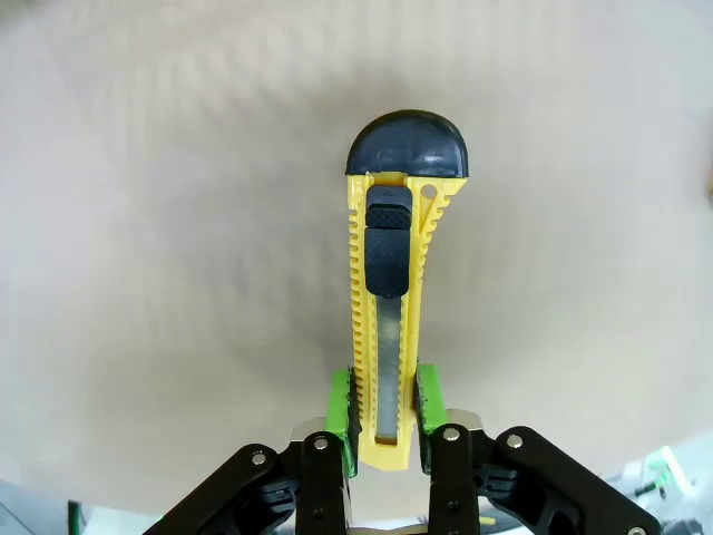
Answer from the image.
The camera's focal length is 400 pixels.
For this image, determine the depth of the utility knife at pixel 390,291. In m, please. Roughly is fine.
Its depth is about 0.12 m.

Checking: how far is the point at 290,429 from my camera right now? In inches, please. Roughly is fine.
Close to 8 in.

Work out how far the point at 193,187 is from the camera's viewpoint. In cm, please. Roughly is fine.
Looks like 15 cm.

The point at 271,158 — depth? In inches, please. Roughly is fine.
Its depth is about 6 in.

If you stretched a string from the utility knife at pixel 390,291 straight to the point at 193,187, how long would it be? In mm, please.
About 94 mm apart.

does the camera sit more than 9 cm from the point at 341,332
yep

